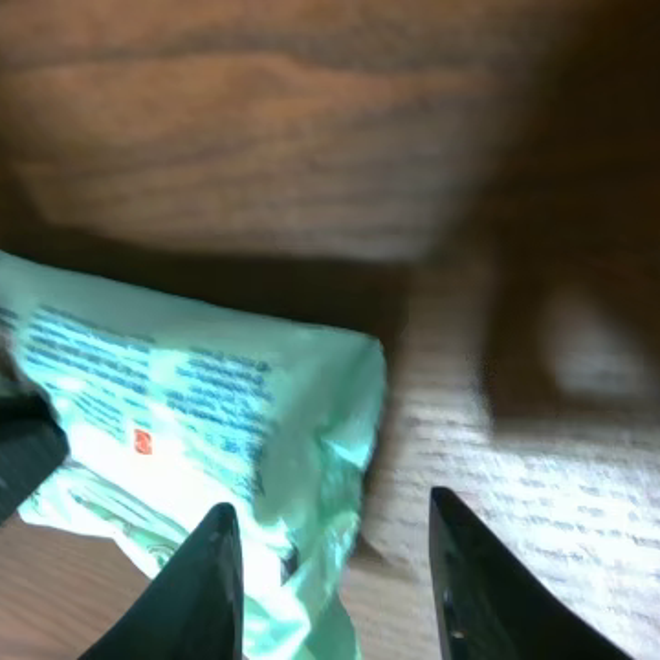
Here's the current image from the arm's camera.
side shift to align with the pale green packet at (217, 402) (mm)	17 left
